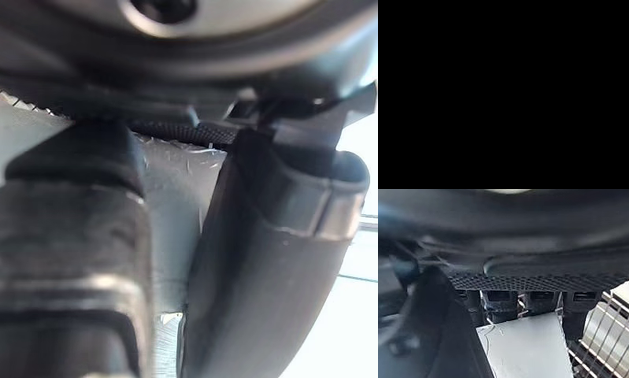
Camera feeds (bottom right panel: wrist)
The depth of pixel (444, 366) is 2.1 inches.
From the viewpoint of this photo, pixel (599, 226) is 2.0 inches away.
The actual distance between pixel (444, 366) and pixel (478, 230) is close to 1.0 inches.
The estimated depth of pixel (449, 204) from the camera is 1.9 inches.
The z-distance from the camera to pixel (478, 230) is 2.1 inches.
